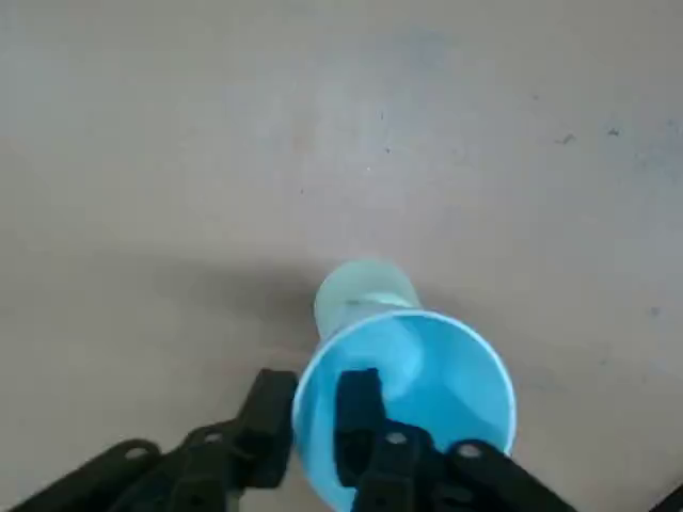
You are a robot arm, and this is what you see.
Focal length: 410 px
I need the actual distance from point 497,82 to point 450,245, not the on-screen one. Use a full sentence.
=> The direct distance between point 497,82 and point 450,245 works out to 0.118 metres.
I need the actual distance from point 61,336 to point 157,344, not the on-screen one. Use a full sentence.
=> The direct distance between point 61,336 and point 157,344 works out to 0.070 metres.
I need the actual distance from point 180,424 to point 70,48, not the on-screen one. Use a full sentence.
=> The direct distance between point 180,424 and point 70,48 works out to 0.276 metres.
